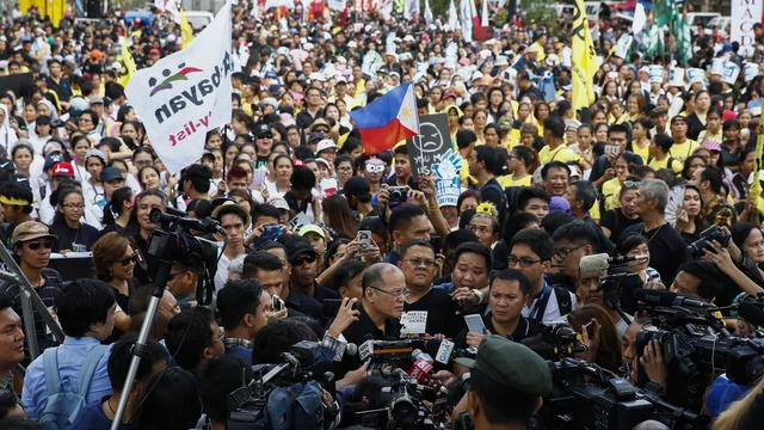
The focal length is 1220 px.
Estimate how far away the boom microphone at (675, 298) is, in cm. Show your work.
Edges: (637, 301), (713, 305)
Physical size across the line of sight ≈ 31.5 cm
Apparent size = sqrt((713 - 637)^2 + (305 - 301)^2) = 76 px
Distance from the camera = focal length * physical size / apparent size = 1220 * 31.5 / 76 = 505.7 cm
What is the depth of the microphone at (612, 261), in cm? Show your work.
Edges: (579, 265), (646, 257)
Physical size across the line of sight ≈ 34.1 cm
Apparent size = sqrt((646 - 579)^2 + (265 - 257)^2) = 67 px
Distance from the camera = focal length * physical size / apparent size = 1220 * 34.1 / 67 = 620.9 cm
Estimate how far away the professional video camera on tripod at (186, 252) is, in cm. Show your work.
Edges: (201, 218), (201, 305)
Physical size across the line of sight ≈ 33.9 cm
Apparent size = 305 - 218 = 87 px
Distance from the camera = focal length * physical size / apparent size = 1220 * 33.9 / 87 = 475.4 cm
